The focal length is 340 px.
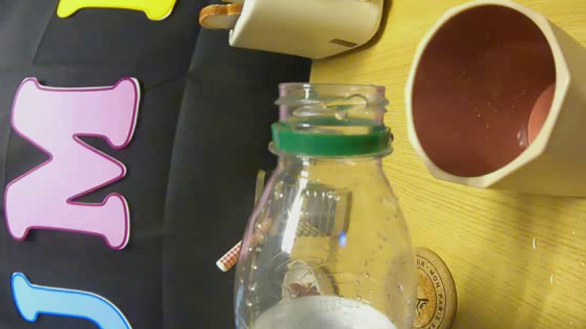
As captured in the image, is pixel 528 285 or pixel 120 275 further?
pixel 120 275

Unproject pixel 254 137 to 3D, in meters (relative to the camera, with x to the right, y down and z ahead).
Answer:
(-0.079, -0.064, 0.704)

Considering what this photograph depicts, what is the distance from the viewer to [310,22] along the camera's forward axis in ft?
1.228

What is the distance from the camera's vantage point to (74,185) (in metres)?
0.621

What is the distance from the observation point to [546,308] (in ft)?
0.469

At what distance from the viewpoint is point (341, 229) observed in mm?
87

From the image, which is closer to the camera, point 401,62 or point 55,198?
point 401,62

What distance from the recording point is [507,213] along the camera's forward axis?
0.635 feet

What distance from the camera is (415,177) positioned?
30.5 centimetres

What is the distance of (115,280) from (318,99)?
2.430 ft

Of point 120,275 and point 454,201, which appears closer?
point 454,201

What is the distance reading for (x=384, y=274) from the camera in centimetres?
8.9

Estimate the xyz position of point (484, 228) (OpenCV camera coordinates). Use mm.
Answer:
(135, 50, 211)

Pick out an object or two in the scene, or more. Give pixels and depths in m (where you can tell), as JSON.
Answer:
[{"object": "cream cup", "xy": [512, 100]}, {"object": "clear plastic bottle", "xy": [324, 261]}, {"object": "round cork coaster", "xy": [436, 295], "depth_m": 0.235}]

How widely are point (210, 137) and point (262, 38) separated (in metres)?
0.313

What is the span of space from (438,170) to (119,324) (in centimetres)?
79.8

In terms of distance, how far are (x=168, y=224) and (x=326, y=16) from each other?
1.760 feet

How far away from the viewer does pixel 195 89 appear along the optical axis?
0.681 meters
